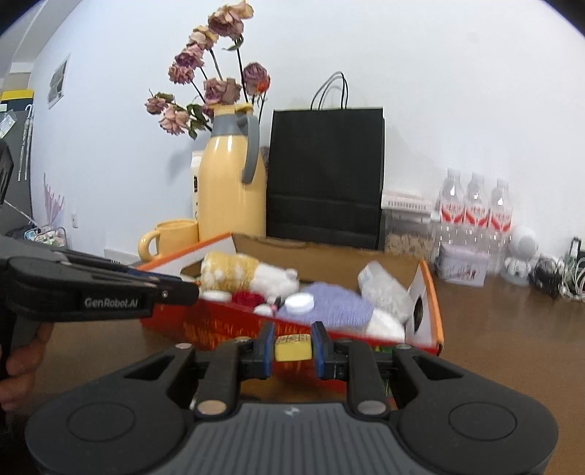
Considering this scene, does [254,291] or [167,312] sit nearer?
[167,312]

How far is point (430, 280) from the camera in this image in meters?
0.290

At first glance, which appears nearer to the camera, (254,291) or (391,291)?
(391,291)

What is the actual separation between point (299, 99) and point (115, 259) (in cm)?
106.7

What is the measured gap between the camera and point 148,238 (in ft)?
1.552

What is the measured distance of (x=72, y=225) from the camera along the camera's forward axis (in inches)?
48.54

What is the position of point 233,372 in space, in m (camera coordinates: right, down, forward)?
(-0.017, 0.032, 0.073)

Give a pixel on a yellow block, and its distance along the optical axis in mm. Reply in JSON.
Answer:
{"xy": [292, 348], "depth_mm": 111}

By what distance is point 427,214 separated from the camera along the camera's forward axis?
450 millimetres

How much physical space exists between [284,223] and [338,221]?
0.413ft

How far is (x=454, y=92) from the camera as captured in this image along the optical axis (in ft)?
1.521

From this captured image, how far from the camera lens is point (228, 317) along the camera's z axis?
232 millimetres

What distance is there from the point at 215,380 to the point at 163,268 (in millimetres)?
301

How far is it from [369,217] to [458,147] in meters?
0.295

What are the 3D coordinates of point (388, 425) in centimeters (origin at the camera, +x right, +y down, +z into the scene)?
(2.1, 3.5, 4.9)

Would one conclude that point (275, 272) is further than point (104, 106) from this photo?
No

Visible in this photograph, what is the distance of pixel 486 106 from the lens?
17.38 inches

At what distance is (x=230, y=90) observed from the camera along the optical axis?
0.474 metres
